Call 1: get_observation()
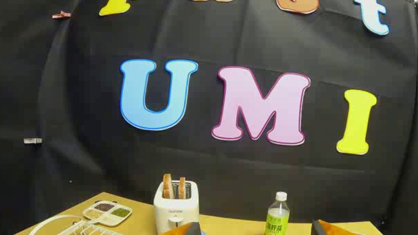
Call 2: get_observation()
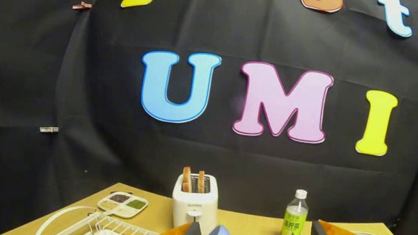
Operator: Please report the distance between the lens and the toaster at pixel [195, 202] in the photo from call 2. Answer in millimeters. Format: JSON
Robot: {"estimate_mm": 522}
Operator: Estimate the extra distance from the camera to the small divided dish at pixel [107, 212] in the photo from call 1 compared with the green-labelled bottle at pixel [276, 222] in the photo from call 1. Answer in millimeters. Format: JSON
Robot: {"estimate_mm": 152}
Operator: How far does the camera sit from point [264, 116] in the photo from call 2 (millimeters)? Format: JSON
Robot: {"estimate_mm": 794}
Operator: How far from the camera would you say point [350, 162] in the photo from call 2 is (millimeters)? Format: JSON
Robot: {"estimate_mm": 736}
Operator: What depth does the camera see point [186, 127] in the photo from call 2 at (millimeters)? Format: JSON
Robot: {"estimate_mm": 848}
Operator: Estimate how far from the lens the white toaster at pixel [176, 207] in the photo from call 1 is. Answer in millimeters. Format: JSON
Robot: {"estimate_mm": 517}
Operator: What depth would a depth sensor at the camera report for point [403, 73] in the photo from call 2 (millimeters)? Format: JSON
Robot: {"estimate_mm": 686}
